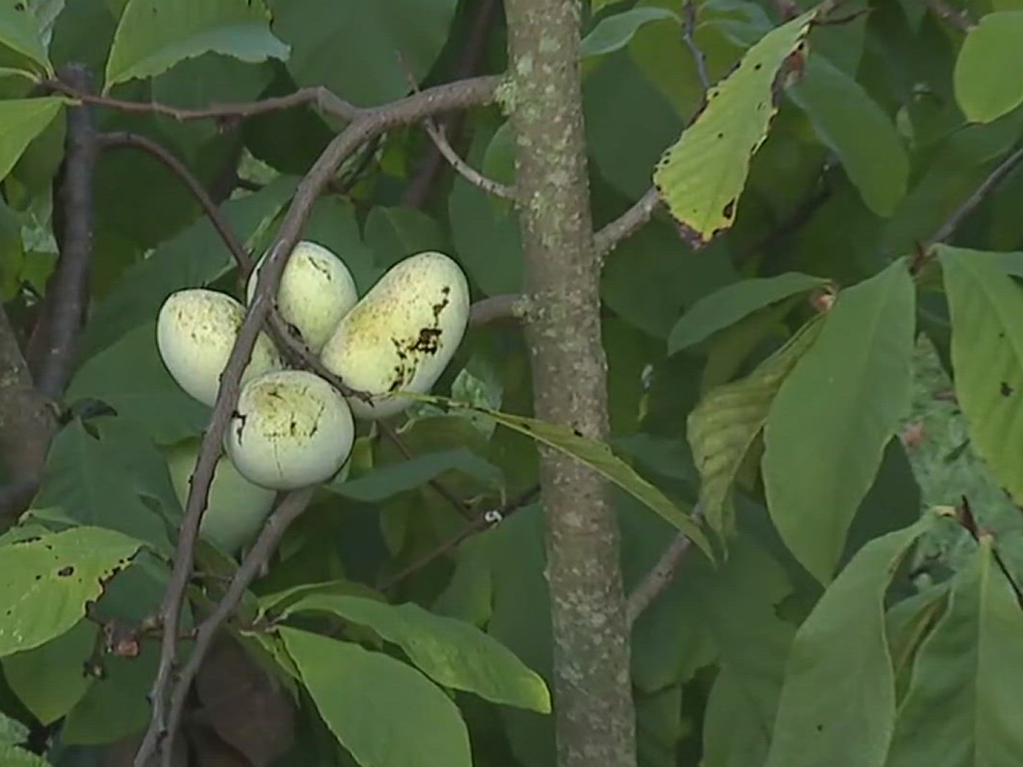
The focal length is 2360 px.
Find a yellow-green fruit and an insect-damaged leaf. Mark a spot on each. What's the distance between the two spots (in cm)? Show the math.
Yellow-green fruit: pixel (400, 334), depth ≈ 125.5 cm
Insect-damaged leaf: pixel (725, 136), depth ≈ 122.0 cm
Gap across the image ≈ 19.6 cm
Depth gap = 125.5 − 122.0 = 3.5 cm
Straight-line distance = √(gap across the image² + depth gap²) = √(19.6² + 3.5²) = 19.9 cm
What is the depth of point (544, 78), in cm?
123.6
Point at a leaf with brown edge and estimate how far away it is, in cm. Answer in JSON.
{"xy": [737, 427], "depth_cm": 143.3}
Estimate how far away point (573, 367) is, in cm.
128.4
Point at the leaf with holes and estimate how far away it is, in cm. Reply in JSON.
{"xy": [592, 462], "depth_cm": 116.9}
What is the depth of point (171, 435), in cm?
155.9
